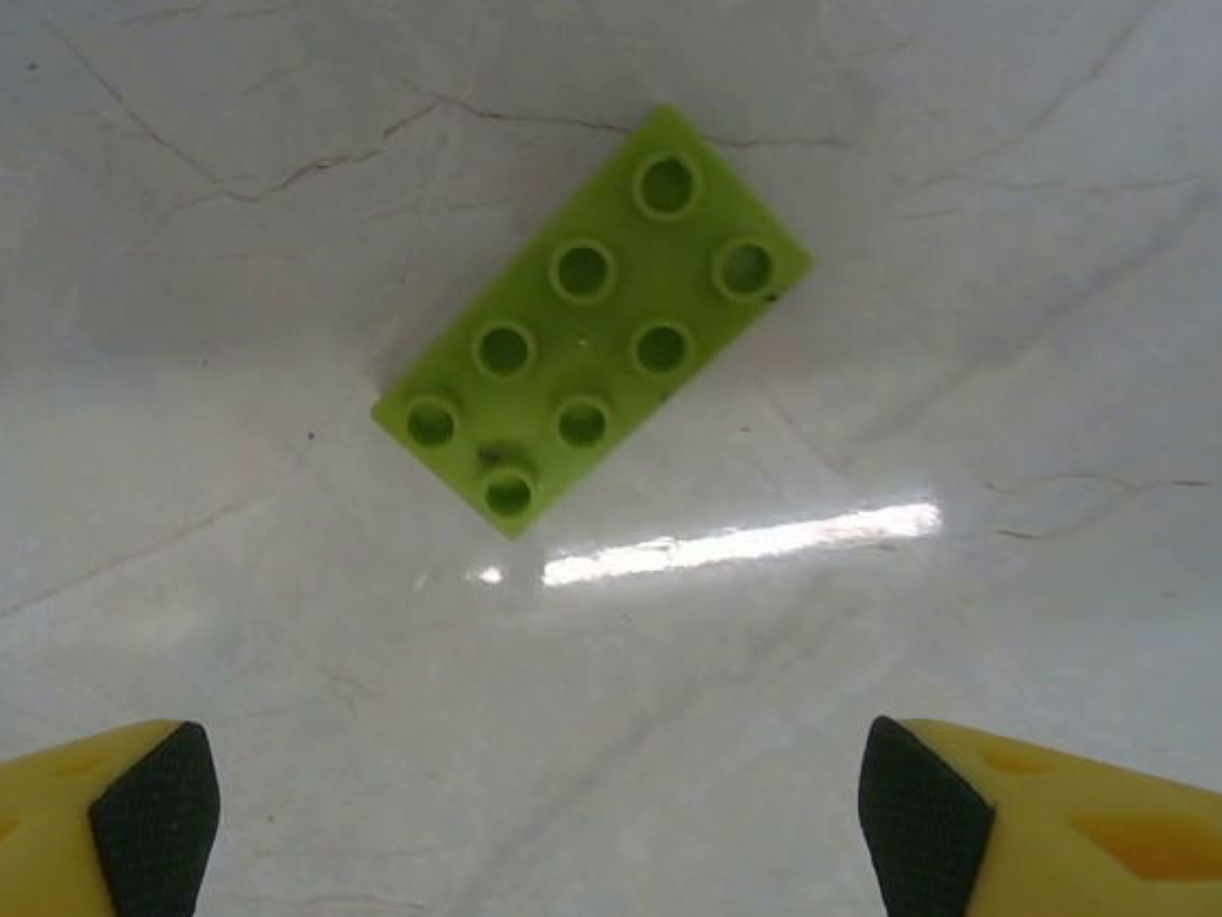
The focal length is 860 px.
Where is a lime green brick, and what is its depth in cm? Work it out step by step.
Pixel: (591, 321)
Endpoints: (442, 479), (740, 182)
Size in pixels = √((740 − 442)² + (479 − 182)²) = 421 px
Actual size ≈ 6.1 cm
Depth = focal length × actual size ÷ size in pixels = 860 × 6.1 ÷ 421 = 12.5 cm
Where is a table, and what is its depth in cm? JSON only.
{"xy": [110, 245], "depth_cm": 13.5}
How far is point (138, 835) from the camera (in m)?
0.08
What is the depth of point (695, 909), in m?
0.18
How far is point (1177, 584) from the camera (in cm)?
14.7
